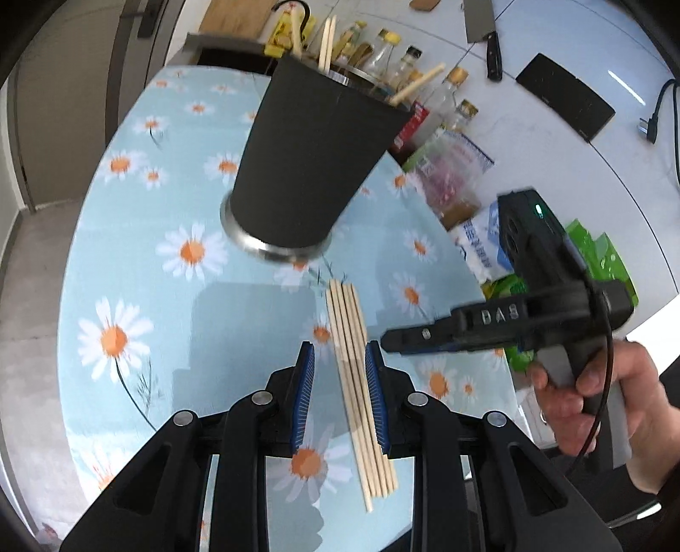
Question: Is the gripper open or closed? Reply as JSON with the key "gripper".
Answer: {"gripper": "open"}

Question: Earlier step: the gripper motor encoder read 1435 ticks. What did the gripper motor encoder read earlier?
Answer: 1435 ticks

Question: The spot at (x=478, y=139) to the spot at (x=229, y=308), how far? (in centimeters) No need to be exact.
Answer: 48 centimeters

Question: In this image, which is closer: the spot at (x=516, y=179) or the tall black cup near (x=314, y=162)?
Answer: the tall black cup near (x=314, y=162)

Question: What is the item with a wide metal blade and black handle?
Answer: A kitchen knife

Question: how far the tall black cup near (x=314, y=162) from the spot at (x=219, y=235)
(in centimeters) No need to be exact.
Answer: 11 centimeters

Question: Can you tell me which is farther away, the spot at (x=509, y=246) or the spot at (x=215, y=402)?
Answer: the spot at (x=509, y=246)

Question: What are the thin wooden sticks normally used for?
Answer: Picking up food

